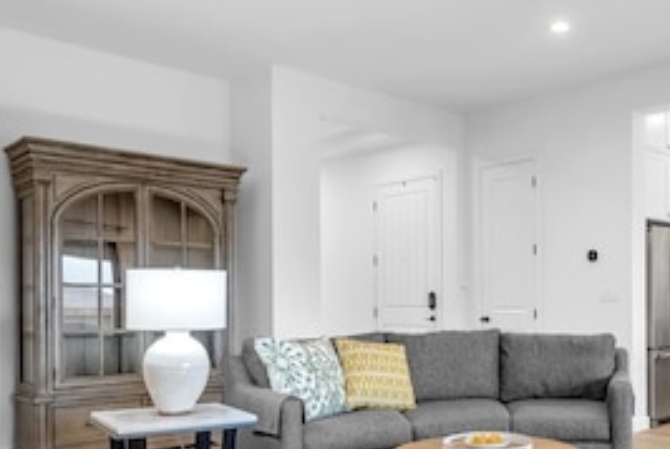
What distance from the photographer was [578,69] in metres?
5.47

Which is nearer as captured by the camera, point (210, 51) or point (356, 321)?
point (210, 51)

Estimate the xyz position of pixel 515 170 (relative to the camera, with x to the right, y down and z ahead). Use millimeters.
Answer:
(1621, -482, 6376)

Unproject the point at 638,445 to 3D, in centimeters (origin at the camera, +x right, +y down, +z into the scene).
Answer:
(216, 157, 478)

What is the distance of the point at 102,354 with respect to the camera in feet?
16.8

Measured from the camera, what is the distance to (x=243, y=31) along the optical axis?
5123 millimetres

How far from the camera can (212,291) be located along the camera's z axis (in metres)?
3.57

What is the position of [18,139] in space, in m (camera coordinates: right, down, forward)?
(-1.91, -0.50, 5.19)

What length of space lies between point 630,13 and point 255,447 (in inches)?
132

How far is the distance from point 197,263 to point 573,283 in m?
2.92

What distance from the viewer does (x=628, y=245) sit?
17.4 feet

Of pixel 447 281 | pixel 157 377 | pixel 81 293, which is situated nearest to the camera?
pixel 157 377

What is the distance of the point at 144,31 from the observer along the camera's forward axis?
17.2 feet

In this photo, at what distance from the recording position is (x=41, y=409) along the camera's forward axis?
188 inches

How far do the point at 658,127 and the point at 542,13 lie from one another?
6.39 feet

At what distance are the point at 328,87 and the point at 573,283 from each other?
2536 millimetres

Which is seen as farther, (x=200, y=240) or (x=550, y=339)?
(x=200, y=240)

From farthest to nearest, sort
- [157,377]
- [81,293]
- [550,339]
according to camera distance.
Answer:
1. [81,293]
2. [550,339]
3. [157,377]

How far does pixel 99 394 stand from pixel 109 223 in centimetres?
112

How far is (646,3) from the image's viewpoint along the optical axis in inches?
166

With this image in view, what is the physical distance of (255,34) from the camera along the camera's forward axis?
5150 millimetres

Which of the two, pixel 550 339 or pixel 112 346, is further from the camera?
pixel 112 346

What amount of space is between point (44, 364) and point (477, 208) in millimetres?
3719
